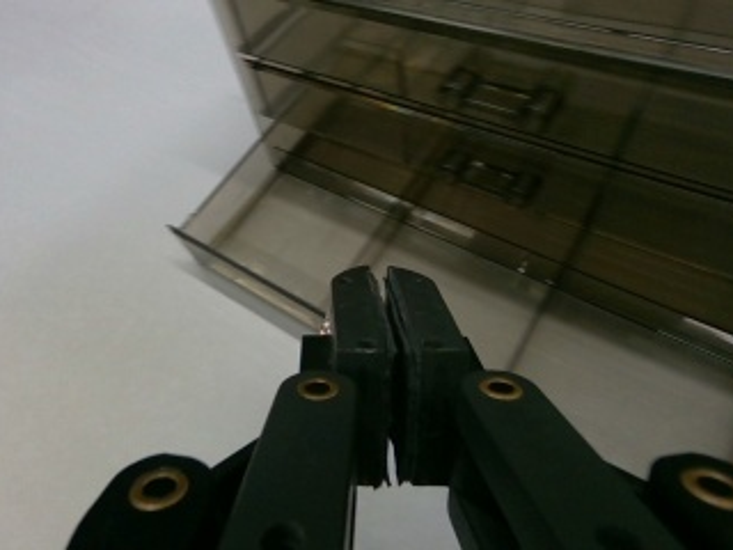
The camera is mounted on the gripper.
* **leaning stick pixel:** No leaning stick in view.
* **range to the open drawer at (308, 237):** 0.238 meters.
